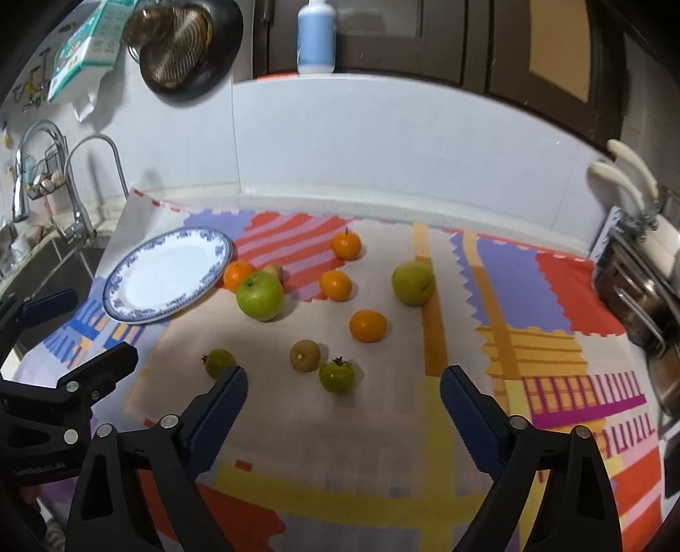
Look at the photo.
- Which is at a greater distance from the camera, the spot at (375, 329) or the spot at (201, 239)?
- The spot at (201, 239)
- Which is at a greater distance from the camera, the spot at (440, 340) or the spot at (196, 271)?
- The spot at (196, 271)
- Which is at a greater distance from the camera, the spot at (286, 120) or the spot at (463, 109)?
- The spot at (286, 120)
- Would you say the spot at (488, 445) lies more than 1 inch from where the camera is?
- Yes
